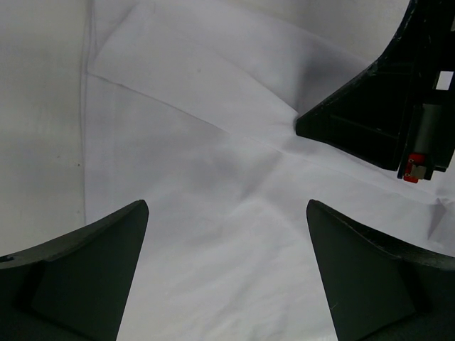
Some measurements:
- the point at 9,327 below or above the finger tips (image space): Below
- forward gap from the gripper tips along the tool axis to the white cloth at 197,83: 107 mm
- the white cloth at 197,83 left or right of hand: Left
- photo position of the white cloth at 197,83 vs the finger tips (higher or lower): Higher
